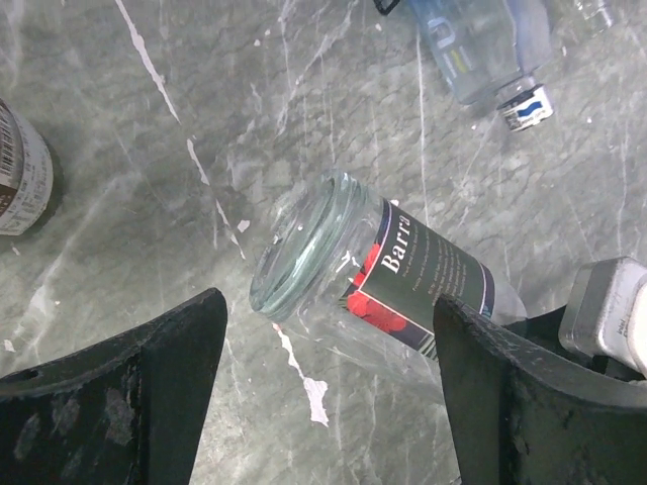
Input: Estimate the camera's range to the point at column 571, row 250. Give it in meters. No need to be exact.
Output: ~0.38 m.
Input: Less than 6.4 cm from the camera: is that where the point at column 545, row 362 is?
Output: No.
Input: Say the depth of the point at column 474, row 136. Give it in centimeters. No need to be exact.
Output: ~35 cm.
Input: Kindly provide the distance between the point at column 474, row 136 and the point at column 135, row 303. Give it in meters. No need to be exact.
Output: ~0.28 m.
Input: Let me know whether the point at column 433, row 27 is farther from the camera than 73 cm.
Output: No.
